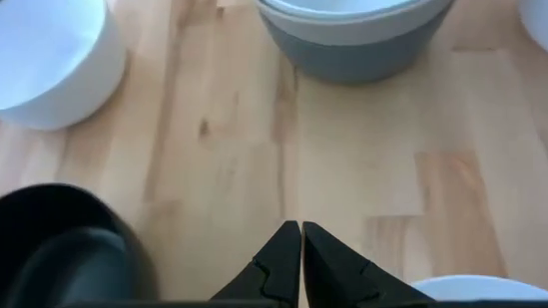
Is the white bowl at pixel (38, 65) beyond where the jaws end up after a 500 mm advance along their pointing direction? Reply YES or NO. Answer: NO.
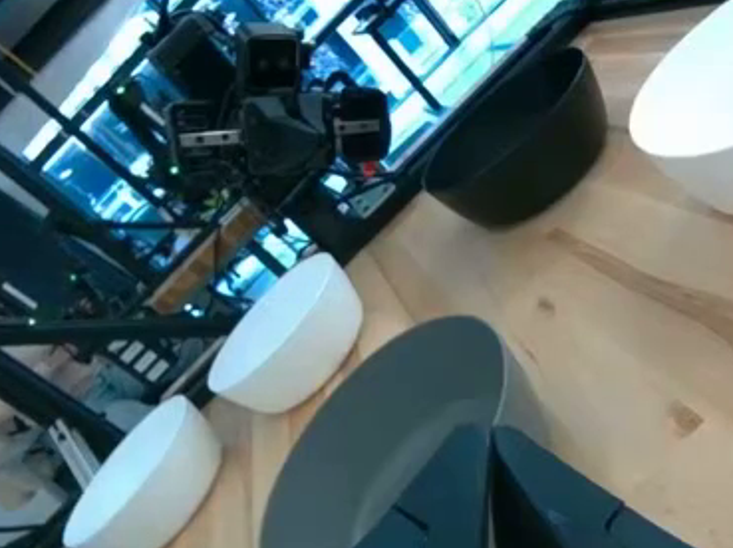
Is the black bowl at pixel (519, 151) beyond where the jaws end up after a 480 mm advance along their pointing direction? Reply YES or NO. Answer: NO.
